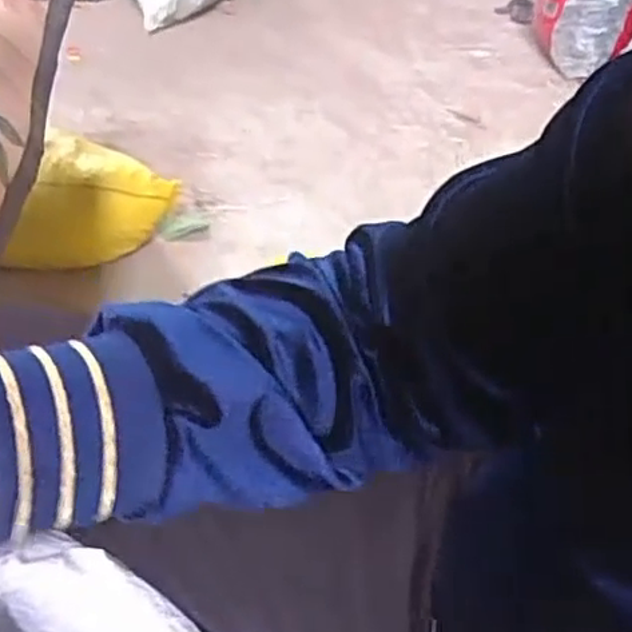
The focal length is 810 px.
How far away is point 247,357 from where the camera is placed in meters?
0.319

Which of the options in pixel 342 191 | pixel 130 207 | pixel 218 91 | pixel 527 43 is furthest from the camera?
pixel 527 43

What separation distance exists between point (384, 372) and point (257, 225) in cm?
116.1

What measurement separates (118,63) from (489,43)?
1.126 metres

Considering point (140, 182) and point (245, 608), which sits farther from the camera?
point (140, 182)

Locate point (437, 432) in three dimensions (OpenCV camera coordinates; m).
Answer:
(0.050, 0.048, 0.349)

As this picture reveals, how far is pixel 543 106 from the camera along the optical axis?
214.0 centimetres

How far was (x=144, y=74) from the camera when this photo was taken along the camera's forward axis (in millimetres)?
1884

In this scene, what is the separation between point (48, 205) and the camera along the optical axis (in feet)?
4.107

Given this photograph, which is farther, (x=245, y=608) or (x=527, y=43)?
(x=527, y=43)

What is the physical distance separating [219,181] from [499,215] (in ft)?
4.241

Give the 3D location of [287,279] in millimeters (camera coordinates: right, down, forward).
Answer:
(-12, -16, 351)

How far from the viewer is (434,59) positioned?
2.205 m

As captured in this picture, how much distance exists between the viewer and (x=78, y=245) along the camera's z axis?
1.271m

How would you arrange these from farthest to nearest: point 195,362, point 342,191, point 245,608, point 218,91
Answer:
point 218,91
point 342,191
point 245,608
point 195,362

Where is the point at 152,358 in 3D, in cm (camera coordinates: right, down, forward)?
(-6.2, 1.5, 30.4)

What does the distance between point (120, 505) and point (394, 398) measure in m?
0.120

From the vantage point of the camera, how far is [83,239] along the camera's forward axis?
1270 mm

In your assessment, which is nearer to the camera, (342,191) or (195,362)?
(195,362)

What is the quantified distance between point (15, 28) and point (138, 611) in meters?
0.599

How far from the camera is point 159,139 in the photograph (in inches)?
65.32

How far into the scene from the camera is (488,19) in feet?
8.274

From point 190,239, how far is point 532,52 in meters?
1.452
